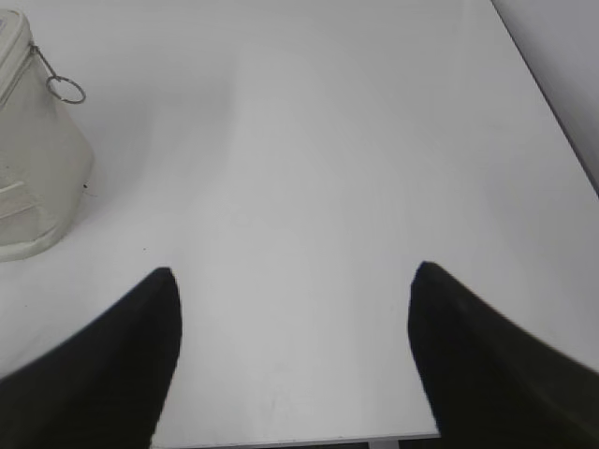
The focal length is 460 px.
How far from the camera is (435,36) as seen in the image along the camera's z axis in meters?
0.53

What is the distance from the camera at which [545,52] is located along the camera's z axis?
51.1cm

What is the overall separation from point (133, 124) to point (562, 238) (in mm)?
407

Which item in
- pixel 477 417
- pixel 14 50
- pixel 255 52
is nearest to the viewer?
pixel 477 417

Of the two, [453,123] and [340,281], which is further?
[453,123]

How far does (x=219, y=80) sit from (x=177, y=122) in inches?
2.78

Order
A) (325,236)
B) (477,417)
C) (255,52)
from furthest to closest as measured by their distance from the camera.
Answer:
(255,52)
(325,236)
(477,417)

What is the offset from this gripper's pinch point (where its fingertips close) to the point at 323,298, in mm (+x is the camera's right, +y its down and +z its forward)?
(18, 45, 233)

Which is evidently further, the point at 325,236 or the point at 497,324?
the point at 325,236

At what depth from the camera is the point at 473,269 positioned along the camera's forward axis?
365 mm

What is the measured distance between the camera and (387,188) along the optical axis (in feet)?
1.35

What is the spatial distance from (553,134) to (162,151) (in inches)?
14.79

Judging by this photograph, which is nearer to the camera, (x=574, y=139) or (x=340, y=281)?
(x=340, y=281)

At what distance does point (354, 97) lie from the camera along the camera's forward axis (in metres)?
0.48

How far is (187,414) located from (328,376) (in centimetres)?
9.8

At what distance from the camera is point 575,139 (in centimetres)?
46.5

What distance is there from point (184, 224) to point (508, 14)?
465 millimetres

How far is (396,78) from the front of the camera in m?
0.49

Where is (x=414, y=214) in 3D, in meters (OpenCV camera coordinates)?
(0.097, 0.006, 0.396)

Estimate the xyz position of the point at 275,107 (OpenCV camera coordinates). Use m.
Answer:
(-0.027, -0.104, 0.474)

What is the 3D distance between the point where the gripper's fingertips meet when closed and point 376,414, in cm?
22.3

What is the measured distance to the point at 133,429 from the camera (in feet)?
0.30

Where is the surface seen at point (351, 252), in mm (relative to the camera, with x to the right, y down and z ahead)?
(41, 37, 377)

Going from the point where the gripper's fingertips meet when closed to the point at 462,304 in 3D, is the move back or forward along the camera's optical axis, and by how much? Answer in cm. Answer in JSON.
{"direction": "back", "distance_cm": 2.6}

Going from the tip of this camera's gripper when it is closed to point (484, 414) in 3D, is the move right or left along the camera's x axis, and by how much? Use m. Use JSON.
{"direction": "right", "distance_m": 0.033}

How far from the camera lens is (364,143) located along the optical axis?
44.4cm

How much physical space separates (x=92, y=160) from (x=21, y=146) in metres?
0.11
